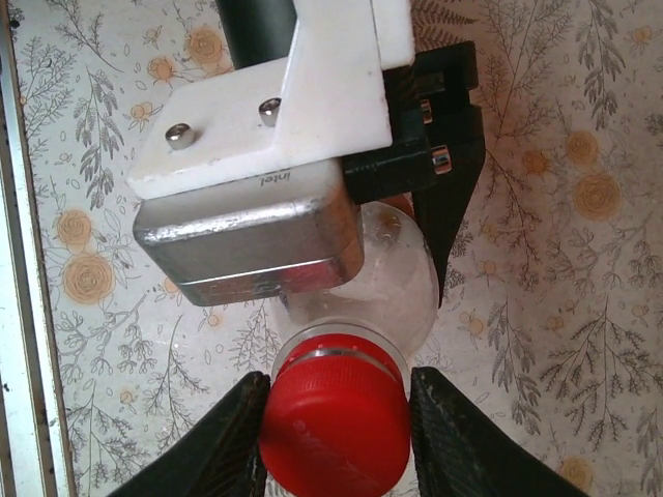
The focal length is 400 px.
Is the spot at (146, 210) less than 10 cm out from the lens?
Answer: yes
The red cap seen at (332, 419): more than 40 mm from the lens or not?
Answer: yes
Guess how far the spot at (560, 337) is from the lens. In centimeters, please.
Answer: roughly 31 cm
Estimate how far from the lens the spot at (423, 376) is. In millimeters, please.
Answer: roughly 84 mm
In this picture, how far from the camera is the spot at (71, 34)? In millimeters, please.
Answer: roughly 317 mm
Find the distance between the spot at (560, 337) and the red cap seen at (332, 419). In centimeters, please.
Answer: roughly 30 cm
